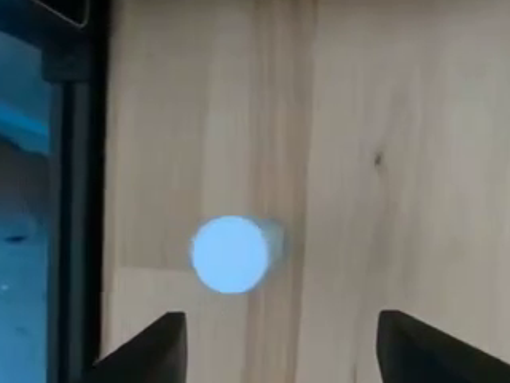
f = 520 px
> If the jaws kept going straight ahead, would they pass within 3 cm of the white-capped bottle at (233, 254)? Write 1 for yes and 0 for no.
1
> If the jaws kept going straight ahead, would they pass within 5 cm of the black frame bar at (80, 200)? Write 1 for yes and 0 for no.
0
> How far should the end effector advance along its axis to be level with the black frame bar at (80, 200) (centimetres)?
14.1
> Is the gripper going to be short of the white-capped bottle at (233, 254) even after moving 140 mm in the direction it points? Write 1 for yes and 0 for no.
0
